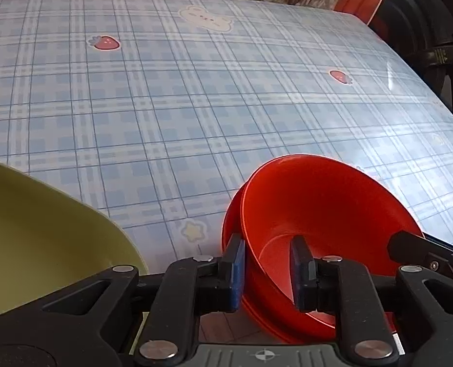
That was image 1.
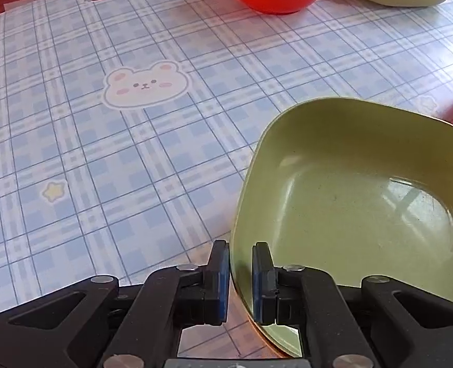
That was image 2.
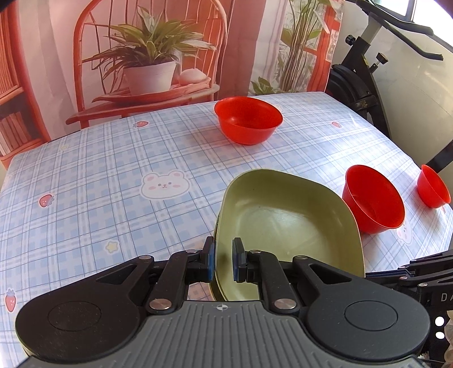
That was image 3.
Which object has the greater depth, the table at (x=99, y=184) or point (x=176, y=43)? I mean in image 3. Point (x=176, y=43)
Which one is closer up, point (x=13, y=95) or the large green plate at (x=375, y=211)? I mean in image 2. The large green plate at (x=375, y=211)
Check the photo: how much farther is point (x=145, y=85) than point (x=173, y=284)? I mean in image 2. Roughly 0.190 m
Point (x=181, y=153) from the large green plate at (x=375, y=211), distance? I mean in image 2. Roughly 0.126 m
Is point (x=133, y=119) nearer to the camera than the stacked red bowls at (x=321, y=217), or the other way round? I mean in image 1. The stacked red bowls at (x=321, y=217)
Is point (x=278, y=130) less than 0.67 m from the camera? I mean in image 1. Yes
